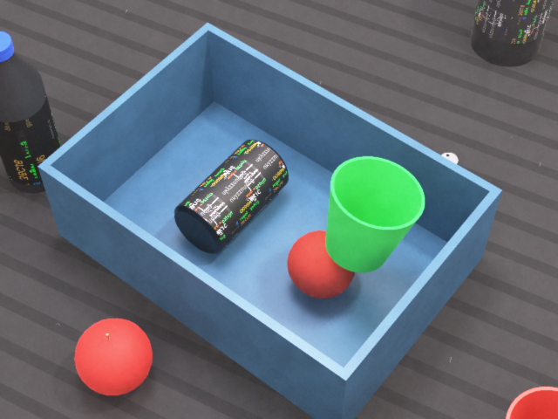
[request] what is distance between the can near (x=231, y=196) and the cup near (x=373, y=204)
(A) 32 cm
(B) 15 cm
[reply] B
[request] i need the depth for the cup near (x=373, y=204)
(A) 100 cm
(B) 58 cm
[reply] A
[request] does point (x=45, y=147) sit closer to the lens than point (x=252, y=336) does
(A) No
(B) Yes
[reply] A
